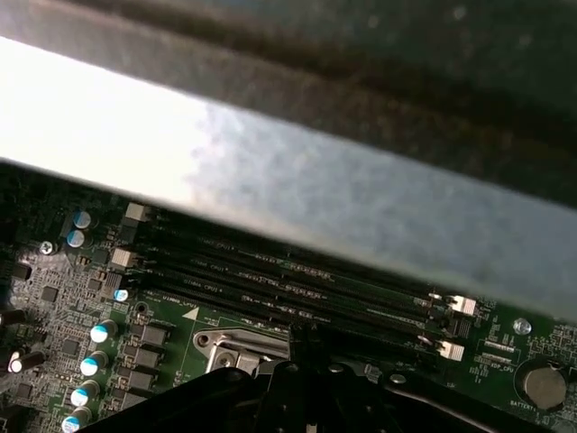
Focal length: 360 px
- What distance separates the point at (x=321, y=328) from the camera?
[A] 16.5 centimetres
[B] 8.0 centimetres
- [A]
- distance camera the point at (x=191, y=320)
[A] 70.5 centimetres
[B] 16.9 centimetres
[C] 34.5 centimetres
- [B]
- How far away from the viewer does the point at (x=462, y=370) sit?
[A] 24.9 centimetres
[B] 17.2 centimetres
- [B]
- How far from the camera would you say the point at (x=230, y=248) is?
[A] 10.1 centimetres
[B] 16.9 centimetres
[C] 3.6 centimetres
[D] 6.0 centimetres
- [B]
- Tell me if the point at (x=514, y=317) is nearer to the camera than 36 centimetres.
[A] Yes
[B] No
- [A]
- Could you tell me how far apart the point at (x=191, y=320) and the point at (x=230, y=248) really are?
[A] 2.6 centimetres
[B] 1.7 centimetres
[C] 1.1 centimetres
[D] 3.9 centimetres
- [D]
